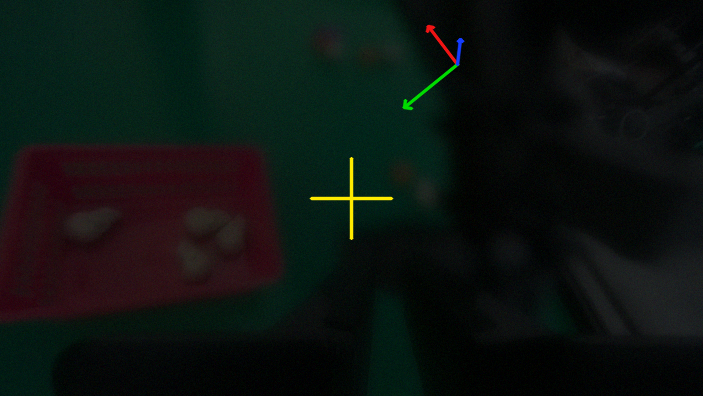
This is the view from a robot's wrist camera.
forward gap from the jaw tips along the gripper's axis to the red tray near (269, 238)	13.3 centimeters
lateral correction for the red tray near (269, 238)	left
